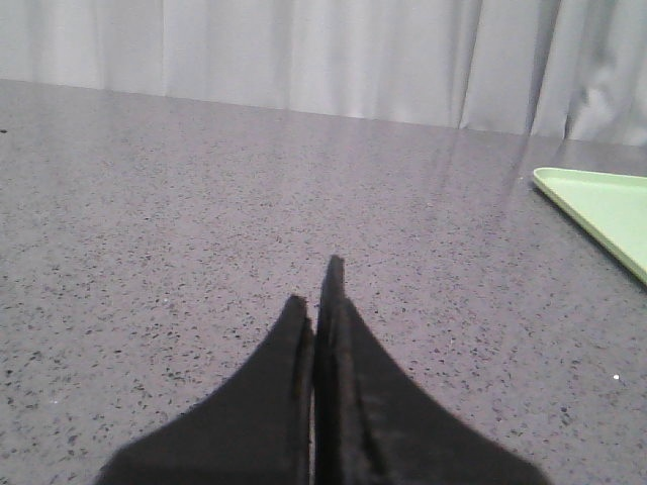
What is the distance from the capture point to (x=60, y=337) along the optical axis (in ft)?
0.76

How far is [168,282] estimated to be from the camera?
0.28 meters

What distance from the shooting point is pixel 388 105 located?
0.75m

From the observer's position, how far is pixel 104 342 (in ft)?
0.76

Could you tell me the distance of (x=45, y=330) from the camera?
9.23 inches

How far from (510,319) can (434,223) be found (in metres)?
0.13

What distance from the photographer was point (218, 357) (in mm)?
230

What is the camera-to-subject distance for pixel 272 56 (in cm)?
71.2

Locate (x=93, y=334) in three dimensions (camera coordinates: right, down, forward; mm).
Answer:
(-109, 54, 235)

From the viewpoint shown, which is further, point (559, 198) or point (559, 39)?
point (559, 39)

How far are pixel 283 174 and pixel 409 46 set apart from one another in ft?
1.15

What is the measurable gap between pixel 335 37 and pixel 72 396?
614 mm

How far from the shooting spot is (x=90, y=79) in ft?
2.35

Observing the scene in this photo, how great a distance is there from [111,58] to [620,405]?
2.351 feet

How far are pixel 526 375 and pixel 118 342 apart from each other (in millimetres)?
195

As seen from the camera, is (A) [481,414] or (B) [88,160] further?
(B) [88,160]

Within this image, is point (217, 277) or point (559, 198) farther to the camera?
point (559, 198)

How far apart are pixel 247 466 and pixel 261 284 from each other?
0.776ft

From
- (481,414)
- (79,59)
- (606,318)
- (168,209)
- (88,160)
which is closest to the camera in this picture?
(481,414)

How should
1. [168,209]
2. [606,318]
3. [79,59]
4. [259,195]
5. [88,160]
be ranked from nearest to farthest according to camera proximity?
[606,318] → [168,209] → [259,195] → [88,160] → [79,59]

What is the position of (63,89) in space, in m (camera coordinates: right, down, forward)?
(-0.368, -0.184, 0.705)

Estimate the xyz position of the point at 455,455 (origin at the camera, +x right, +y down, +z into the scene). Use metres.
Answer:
(0.016, 0.029, 0.061)

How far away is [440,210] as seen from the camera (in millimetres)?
431
